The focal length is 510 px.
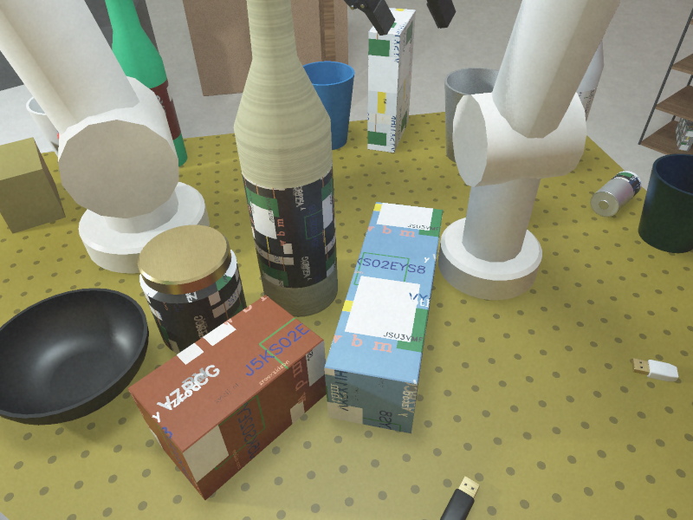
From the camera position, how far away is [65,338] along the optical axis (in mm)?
473

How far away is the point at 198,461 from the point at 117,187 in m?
0.277

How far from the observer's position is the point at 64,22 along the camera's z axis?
16.12 inches

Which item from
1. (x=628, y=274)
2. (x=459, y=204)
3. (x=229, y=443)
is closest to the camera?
(x=229, y=443)

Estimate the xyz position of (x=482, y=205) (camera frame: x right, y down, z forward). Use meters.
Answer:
(0.124, -0.049, 0.469)

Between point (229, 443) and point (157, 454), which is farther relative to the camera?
point (157, 454)

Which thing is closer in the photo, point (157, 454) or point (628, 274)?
point (157, 454)

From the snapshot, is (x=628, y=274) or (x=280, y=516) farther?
(x=628, y=274)

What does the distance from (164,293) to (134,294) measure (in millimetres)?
137

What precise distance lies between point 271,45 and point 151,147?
7.34 inches

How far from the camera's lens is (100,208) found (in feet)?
1.623

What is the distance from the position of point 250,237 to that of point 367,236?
17.2 cm

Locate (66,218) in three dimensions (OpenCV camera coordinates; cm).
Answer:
(-34.1, -5.0, 62.6)

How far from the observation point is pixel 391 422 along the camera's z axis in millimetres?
402

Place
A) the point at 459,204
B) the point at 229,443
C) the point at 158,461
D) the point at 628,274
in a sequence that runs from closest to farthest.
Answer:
the point at 229,443 → the point at 158,461 → the point at 628,274 → the point at 459,204

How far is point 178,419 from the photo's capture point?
340 mm

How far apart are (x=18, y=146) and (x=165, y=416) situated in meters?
0.459

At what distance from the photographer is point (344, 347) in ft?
1.265

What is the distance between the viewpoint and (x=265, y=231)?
436 millimetres

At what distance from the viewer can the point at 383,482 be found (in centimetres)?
37.9

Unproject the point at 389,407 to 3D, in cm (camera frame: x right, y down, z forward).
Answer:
(3.2, 11.2, 38.9)

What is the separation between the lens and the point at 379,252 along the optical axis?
46.4 centimetres

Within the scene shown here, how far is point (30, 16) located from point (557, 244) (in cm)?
53.7
